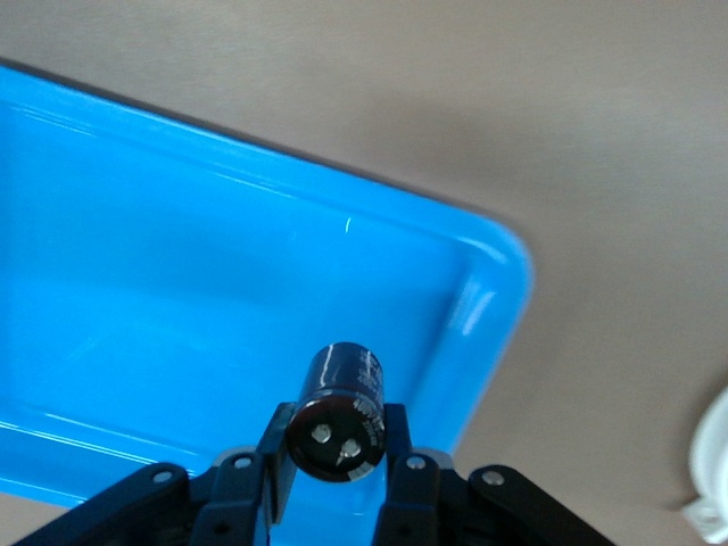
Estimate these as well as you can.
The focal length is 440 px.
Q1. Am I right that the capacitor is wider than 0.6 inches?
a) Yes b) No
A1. a

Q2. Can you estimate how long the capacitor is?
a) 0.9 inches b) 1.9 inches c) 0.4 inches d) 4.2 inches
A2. b

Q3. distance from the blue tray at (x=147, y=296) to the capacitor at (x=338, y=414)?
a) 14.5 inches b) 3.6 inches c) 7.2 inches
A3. c

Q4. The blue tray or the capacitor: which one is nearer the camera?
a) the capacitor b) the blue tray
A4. a

